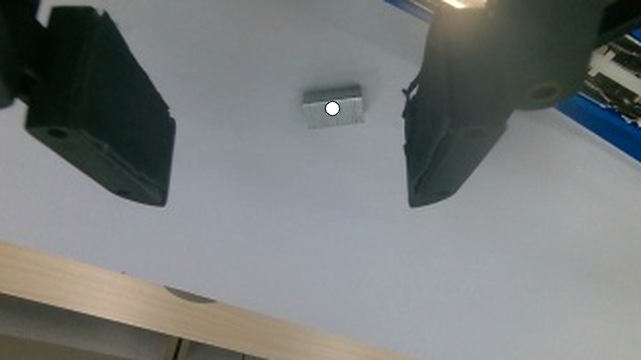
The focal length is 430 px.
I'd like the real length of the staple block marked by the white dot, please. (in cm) 2.4
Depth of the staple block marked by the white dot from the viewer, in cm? 17.1
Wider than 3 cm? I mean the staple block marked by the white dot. No
